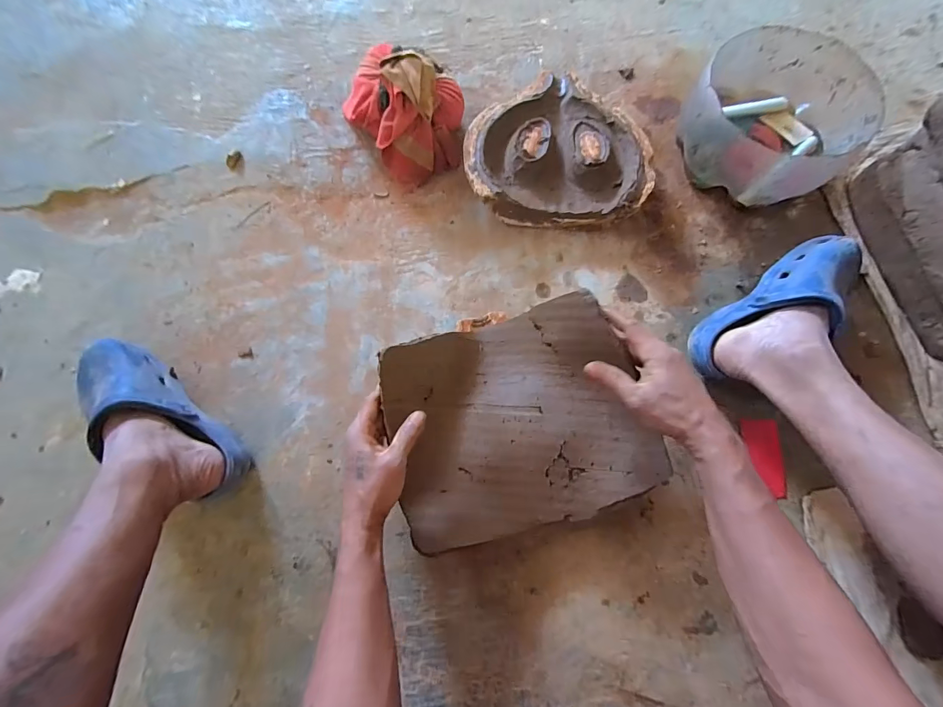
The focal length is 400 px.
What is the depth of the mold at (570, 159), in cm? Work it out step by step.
Edges: (463, 153), (653, 153)
Physical span ≈ 29.9 cm
Span in the image = 653 - 463 = 190 px
Depth = focal length × physical span / span in the image = 400 × 29.9 / 190 = 62.9 cm
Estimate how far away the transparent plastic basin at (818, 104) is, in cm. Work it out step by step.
Edges: (679, 116), (885, 116)
Physical span ≈ 31.3 cm
Span in the image = 885 - 679 = 206 px
Depth = focal length × physical span / span in the image = 400 × 31.3 / 206 = 60.8 cm
